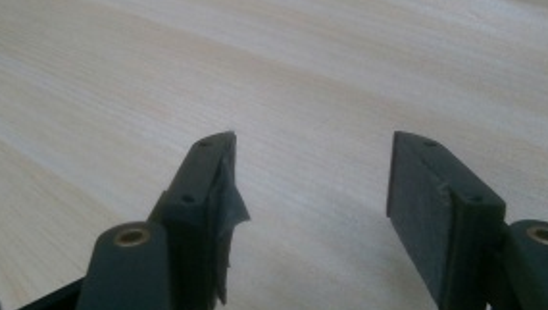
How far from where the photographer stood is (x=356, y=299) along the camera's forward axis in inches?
4.87

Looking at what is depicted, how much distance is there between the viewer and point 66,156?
0.564 ft

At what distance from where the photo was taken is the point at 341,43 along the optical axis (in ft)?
0.539

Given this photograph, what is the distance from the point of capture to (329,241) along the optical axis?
0.133m

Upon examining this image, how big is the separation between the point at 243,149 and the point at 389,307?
72mm

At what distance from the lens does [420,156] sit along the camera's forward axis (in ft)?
0.282

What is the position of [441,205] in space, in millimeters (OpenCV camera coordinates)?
(30, 9, 75)

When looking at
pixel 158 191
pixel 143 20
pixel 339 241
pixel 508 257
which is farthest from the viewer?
pixel 143 20

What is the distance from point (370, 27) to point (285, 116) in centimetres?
5.0

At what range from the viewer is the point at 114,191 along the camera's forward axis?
0.523 feet

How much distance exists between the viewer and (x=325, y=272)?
0.423ft

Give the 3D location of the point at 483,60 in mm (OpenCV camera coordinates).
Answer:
(75, -34, 147)

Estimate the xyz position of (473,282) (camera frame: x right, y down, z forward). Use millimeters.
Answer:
(35, 22, 73)

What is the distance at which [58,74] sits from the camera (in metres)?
0.195

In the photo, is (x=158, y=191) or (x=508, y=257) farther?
(x=158, y=191)

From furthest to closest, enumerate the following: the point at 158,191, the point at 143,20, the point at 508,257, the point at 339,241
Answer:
the point at 143,20 → the point at 158,191 → the point at 339,241 → the point at 508,257

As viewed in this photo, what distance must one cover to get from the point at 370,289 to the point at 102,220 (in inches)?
3.84

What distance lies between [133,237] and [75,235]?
0.102 meters

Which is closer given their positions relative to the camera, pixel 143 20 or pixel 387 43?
pixel 387 43

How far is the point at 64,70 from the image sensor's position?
195 millimetres

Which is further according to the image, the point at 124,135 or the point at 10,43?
the point at 10,43

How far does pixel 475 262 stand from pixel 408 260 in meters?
0.055

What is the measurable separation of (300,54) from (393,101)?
0.138ft
